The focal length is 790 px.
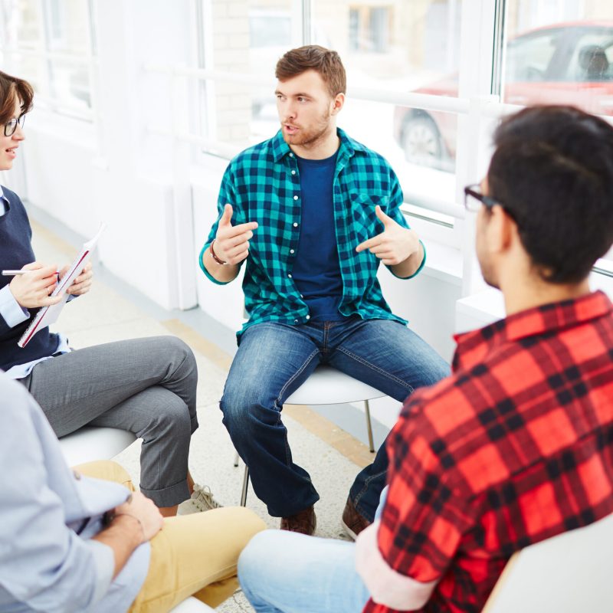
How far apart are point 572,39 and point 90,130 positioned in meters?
3.51

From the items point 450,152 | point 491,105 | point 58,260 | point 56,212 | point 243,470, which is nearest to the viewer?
point 491,105

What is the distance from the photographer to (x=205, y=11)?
3.53 metres

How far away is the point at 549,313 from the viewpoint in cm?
85

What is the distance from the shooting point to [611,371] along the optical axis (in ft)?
2.80

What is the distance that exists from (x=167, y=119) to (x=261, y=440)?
224 cm

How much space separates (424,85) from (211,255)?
79.8 inches

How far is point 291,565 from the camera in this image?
1.16 m

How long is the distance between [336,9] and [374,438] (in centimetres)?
204

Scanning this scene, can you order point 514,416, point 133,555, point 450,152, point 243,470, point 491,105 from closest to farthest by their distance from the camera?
point 514,416 → point 133,555 → point 491,105 → point 243,470 → point 450,152

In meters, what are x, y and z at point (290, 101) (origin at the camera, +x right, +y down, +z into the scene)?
(-0.04, -0.52, 2.02)

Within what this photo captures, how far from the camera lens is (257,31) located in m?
3.49

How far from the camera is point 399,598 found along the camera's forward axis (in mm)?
906

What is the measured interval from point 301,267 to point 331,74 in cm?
50

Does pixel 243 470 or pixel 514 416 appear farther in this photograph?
pixel 243 470

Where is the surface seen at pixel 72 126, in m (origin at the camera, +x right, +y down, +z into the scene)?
(-1.56, -1.19, 5.29)

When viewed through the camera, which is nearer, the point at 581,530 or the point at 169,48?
the point at 581,530

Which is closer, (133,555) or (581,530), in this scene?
(581,530)

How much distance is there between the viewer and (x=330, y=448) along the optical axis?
2449mm

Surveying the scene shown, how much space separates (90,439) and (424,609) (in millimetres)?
933

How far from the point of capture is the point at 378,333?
1.97m

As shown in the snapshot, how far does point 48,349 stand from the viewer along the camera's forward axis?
1.79 m

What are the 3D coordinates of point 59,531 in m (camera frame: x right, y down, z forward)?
(-0.30, 0.27, 0.95)
